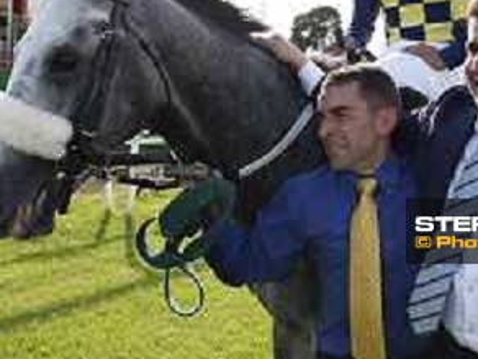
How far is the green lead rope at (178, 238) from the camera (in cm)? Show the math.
Edges: (212, 174), (173, 314)
Physical span ≈ 26.0 cm
Span in the image = √((212 − 173)² + (314 − 174)²) = 145 px
Focal length ≈ 860 px
Distance = focal length × physical span ÷ span in the image = 860 × 26.0 ÷ 145 = 154.2 cm
